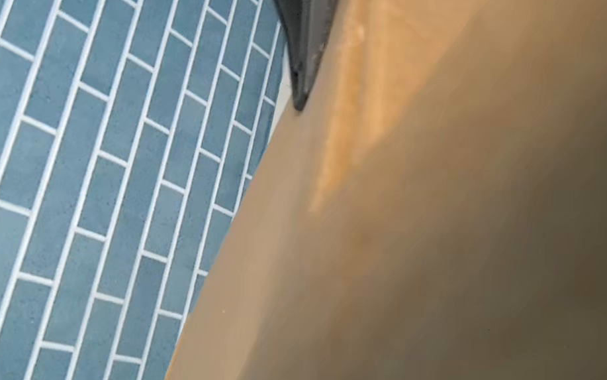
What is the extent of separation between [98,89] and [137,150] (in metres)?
0.078

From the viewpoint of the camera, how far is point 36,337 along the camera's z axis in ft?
1.551

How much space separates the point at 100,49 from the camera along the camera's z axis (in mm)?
574

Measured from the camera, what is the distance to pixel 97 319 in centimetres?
51.7

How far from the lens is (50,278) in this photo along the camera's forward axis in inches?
19.37

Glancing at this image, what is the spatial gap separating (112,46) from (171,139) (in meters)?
0.122

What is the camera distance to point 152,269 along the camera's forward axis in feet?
1.876

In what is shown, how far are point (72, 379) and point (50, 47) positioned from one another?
1.164ft

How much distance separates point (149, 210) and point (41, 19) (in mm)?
228

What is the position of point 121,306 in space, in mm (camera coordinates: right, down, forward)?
(-227, 139, 538)

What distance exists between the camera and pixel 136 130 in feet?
1.927

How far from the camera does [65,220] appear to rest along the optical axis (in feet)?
1.684

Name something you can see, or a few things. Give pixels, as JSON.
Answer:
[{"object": "cardboard", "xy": [579, 278]}]

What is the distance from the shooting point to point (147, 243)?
0.572 m

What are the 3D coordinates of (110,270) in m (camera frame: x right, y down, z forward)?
(-0.236, 0.095, 0.537)
